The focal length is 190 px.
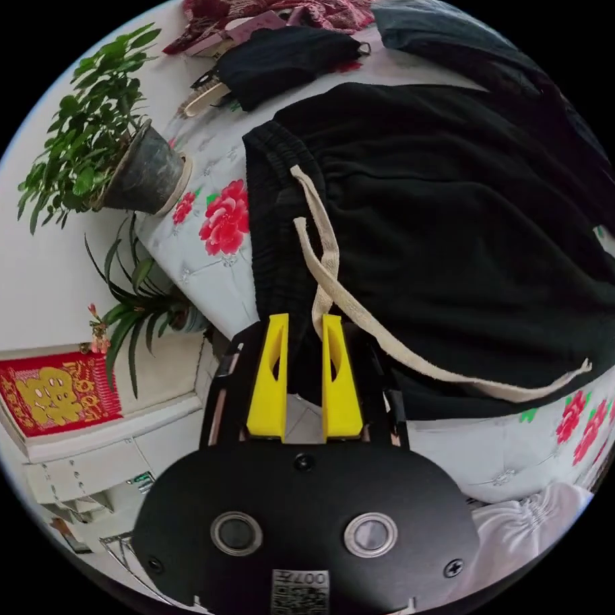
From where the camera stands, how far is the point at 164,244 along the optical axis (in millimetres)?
352

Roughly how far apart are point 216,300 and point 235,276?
52 millimetres

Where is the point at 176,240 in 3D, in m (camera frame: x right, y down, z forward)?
(-0.271, -0.142, 0.327)

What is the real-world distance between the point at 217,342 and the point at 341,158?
1.005 meters

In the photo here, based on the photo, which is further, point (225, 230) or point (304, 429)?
point (304, 429)

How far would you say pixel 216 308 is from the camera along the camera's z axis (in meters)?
0.270

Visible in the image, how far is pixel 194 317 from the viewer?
798 millimetres

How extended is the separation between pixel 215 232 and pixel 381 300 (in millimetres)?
270

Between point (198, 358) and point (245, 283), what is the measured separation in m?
1.921

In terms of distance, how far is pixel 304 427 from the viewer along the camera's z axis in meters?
1.122

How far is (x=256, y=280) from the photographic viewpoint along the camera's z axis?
0.228 metres

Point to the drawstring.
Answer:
[360, 317]

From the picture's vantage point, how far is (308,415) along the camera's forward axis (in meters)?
1.118

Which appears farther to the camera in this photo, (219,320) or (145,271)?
(145,271)

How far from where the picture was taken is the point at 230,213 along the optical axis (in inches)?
10.44

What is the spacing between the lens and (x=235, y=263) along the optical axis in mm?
253

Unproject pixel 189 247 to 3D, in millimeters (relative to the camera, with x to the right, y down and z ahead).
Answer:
(-218, -113, 303)

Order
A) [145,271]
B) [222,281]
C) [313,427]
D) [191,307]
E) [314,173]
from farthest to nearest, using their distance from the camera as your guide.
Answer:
[313,427] → [191,307] → [145,271] → [222,281] → [314,173]
